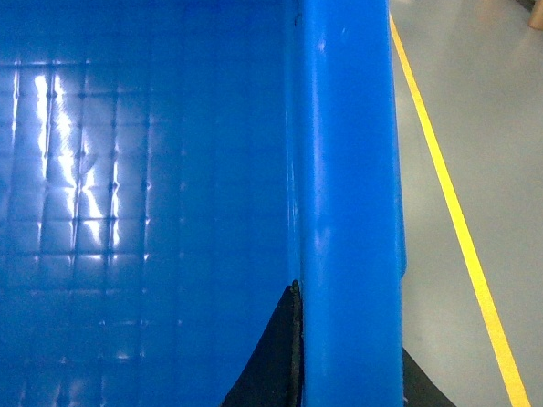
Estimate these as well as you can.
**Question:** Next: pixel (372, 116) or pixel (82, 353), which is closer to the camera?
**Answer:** It looks like pixel (372, 116) is nearer.

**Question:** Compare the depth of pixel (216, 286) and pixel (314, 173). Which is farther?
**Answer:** Pixel (216, 286).

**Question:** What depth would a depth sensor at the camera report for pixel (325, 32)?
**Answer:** Depth: 7.0 cm.

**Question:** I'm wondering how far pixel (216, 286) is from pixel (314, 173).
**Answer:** Somewhere around 16.2 cm.

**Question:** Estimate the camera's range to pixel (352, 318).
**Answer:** About 6.3 cm.

